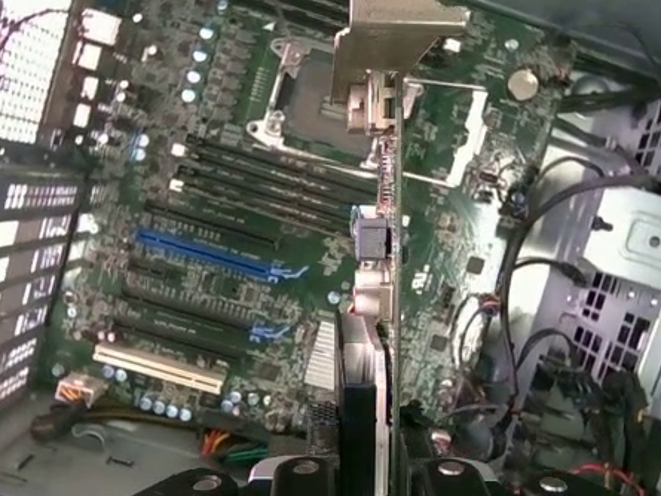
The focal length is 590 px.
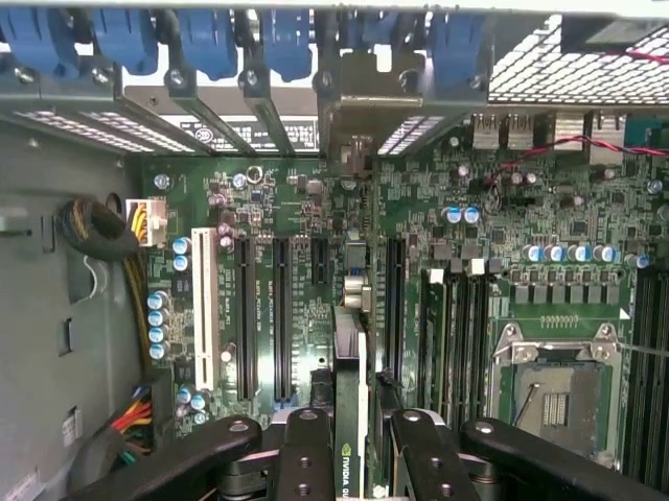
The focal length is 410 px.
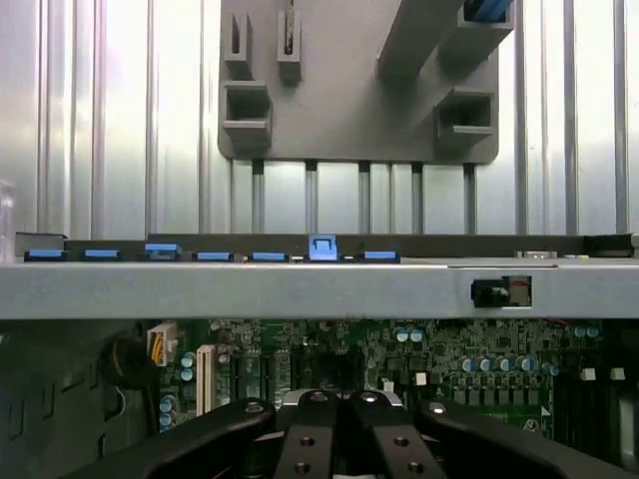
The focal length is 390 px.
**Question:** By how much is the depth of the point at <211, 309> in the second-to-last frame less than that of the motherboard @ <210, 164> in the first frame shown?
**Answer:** 6.5 in

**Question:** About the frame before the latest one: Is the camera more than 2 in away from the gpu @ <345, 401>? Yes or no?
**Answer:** Yes

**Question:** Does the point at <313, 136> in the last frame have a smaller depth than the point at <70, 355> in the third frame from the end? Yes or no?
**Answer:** Yes

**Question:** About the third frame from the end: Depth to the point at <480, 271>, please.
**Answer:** 15.5 in

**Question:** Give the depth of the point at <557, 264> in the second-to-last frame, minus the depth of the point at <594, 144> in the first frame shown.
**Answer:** -6.8 in

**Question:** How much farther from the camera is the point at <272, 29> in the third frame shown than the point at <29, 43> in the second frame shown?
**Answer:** 7.5 in

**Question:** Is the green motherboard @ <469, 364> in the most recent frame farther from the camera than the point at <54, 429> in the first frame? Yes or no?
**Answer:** No

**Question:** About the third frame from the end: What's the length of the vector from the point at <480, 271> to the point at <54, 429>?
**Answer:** 11.0 in

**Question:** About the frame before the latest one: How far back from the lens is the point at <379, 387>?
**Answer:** 5.4 in

